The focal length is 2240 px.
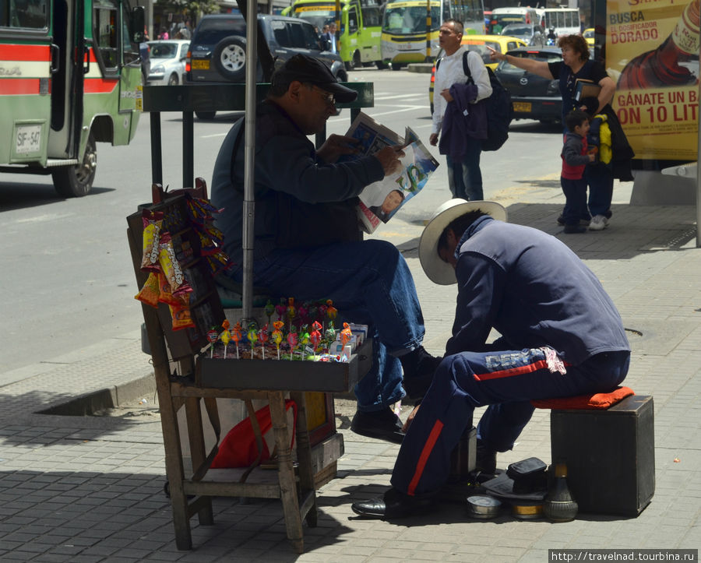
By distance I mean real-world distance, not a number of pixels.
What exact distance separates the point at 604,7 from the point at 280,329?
52.8 ft

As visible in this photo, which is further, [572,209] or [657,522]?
[572,209]

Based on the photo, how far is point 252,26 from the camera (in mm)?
8216

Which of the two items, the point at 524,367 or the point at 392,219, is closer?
the point at 524,367

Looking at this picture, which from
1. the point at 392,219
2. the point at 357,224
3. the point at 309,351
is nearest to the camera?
the point at 309,351

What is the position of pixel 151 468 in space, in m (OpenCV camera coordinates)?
(-0.87, 0.82, 9.82)

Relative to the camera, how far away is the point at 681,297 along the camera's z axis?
16.2 metres

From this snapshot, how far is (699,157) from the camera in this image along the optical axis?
1958 centimetres

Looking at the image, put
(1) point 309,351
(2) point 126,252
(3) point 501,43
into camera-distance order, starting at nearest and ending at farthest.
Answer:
(1) point 309,351 → (2) point 126,252 → (3) point 501,43

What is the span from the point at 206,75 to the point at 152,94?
39.6 meters

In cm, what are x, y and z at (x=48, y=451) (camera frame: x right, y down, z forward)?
(-139, 78, 1029)

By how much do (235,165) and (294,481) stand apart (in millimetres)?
1599

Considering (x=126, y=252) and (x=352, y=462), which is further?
(x=126, y=252)

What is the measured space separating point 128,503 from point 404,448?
4.08ft

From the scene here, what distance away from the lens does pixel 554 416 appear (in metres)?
8.35

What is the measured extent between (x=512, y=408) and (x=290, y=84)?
1607 millimetres

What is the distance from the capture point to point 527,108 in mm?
40640

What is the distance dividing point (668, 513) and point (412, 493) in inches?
37.5

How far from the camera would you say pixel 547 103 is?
40.5m

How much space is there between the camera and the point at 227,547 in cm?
802

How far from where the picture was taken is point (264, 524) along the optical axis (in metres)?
8.48

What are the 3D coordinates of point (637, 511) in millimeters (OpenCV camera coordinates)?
(1051, 841, 8193)

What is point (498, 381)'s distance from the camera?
8.29 metres
